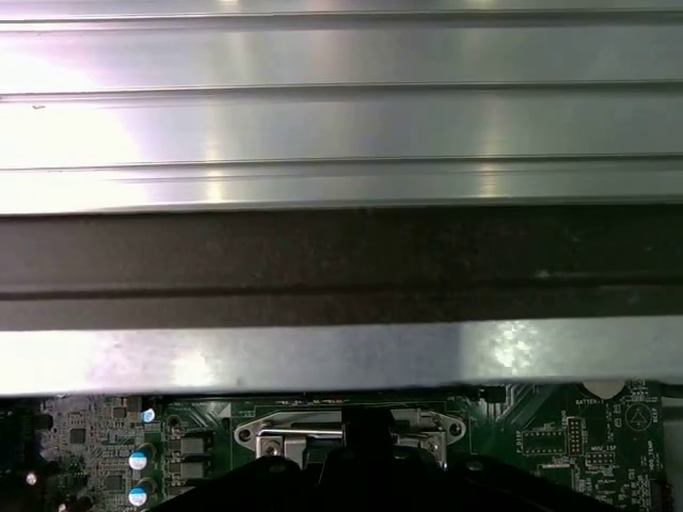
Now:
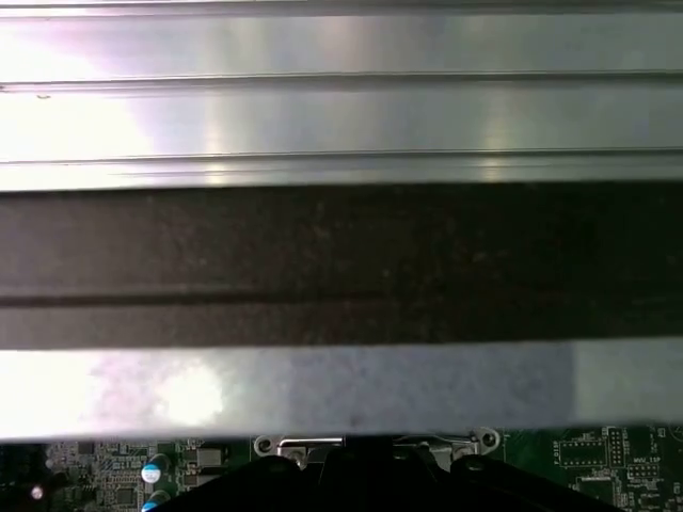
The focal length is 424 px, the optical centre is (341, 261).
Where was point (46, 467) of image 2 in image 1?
[40, 456]
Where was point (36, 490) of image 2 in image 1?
[31, 476]
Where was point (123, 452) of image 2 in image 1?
[112, 441]
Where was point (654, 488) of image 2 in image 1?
[610, 474]
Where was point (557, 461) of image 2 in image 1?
[519, 449]
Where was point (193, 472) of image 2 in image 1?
[178, 459]
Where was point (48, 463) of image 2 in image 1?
[42, 453]
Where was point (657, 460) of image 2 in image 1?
[614, 448]
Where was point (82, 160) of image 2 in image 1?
[75, 167]
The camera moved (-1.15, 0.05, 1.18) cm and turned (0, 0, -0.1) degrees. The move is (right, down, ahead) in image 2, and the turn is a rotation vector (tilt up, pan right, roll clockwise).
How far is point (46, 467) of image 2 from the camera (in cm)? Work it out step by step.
Same point in image 1: (40, 456)
Lens distortion: small
With the camera's turn undone = (40, 456) rotated by (0, 0, 0.1) degrees = (40, 455)
Shift in y = 455 - 467 = -12 px
Pixels from centre = 455 - 261 = 194 px
Depth = (focal length · move down - pixels from centre · move ahead) / shift = (424 · 0.05 - 194 · 1.18) / (-12) = (21.2 - 228.92) / (-12) = -207.72 / (-12) = 17.3 cm
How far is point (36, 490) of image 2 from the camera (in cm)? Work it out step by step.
Same point in image 1: (31, 476)
Lens distortion: small
With the camera's turn undone = (31, 476) rotated by (0, 0, 0.1) degrees = (31, 475)
Shift in y = 475 - 490 = -15 px
Pixels from centre = 475 - 261 = 214 px
Depth = (focal length · move down - pixels from centre · move ahead) / shift = (424 · 0.05 - 214 · 1.18) / (-15) = (21.2 - 252.52) / (-15) = -231.32 / (-15) = 15.4 cm
